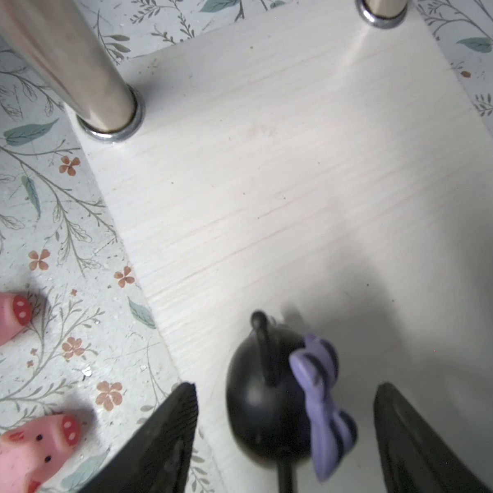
If the gripper were to line up with the striped lavender bow at (324, 413), would it shift left or right?
right

